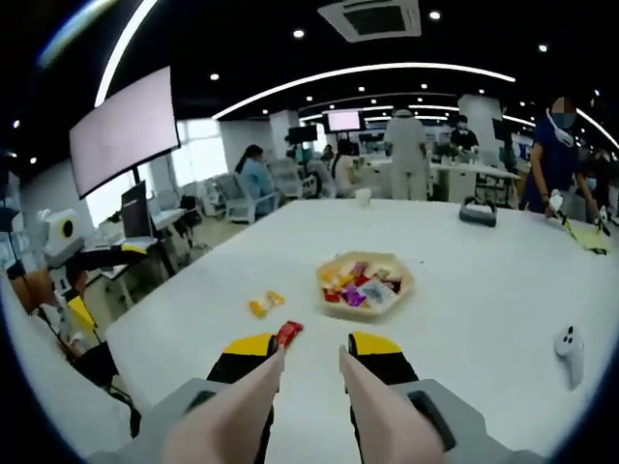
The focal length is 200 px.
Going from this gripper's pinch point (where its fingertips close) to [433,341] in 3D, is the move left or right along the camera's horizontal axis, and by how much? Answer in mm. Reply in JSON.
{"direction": "right", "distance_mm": 186}

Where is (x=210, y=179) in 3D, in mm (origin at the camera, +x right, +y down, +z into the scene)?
(-2536, -1490, 4466)

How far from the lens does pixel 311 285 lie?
0.463m

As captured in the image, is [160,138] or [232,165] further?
[232,165]

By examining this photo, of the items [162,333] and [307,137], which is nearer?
[162,333]

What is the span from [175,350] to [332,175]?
7.720ft

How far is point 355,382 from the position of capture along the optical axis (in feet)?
0.219

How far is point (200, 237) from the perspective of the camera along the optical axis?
333.0 cm

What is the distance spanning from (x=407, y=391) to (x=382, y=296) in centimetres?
33.3

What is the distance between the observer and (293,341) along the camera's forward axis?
321mm

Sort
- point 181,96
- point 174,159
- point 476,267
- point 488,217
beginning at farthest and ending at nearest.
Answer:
point 174,159, point 181,96, point 488,217, point 476,267

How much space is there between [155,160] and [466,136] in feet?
21.226

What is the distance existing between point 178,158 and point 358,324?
17.605 ft

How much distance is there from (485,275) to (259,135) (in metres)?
6.999

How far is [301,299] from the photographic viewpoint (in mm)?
423

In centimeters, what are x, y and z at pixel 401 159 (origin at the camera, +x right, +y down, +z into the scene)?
(99.1, -88.8, 201.2)

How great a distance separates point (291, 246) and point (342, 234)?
17.7 cm

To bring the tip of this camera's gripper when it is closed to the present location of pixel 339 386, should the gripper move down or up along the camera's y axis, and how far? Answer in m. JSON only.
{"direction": "down", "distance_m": 0.150}

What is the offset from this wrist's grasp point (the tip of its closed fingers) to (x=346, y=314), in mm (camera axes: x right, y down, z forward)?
(52, 86, 235)

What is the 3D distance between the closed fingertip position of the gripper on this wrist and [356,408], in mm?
69

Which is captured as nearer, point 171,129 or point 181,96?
point 171,129

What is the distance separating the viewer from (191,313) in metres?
0.407

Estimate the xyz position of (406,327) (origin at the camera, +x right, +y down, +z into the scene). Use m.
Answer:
(0.162, 0.152, 0.305)

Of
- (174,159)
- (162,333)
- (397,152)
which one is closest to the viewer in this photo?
(162,333)

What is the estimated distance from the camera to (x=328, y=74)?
9.859ft

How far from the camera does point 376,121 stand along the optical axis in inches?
201.61

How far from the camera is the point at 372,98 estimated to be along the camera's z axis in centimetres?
499.9
